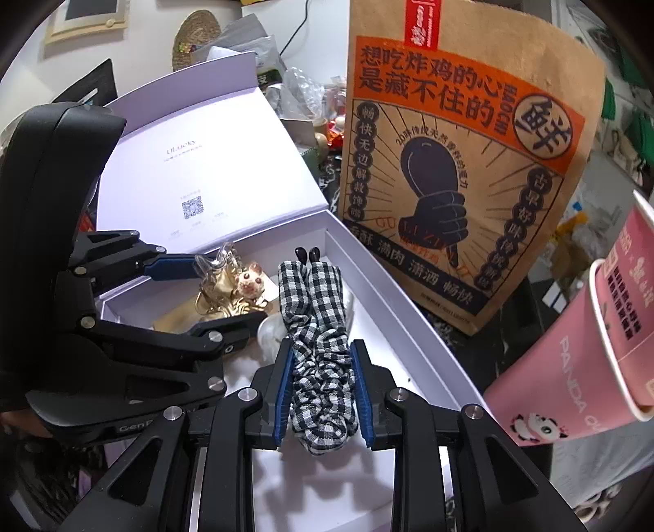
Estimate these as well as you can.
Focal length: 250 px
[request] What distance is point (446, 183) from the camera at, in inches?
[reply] Approximately 5.2 inches.
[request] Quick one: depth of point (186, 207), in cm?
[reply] Point (186, 207) sits about 19.0 centimetres away.
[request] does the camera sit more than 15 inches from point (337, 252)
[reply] No
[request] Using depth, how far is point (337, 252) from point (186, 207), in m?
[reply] I'd say 0.140 metres.
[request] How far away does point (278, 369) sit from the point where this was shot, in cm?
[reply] 9.1 centimetres from the camera.
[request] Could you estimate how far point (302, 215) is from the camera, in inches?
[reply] I'd estimate 8.1 inches.
